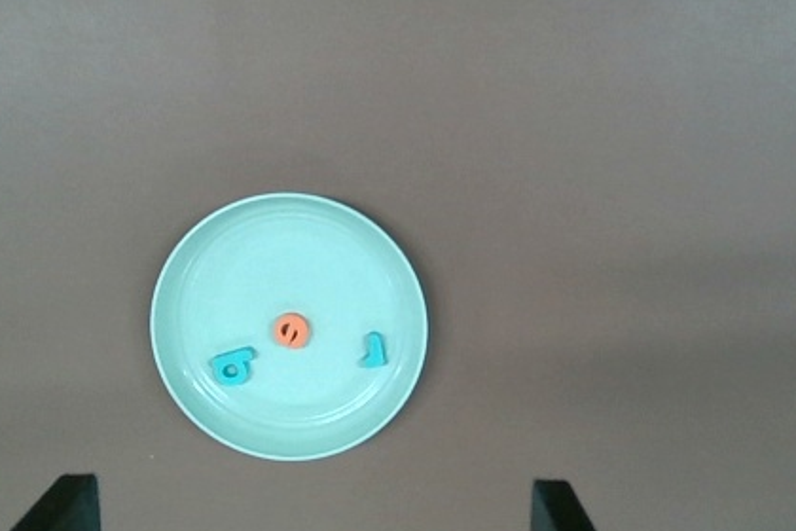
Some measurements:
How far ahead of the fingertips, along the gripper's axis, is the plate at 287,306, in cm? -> ~37.7 cm
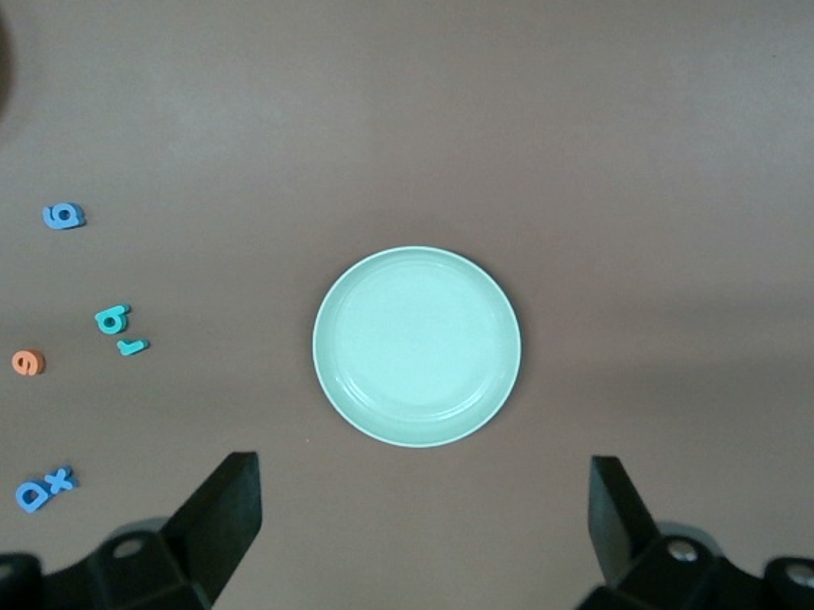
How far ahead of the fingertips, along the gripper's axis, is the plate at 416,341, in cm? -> ~38.6 cm
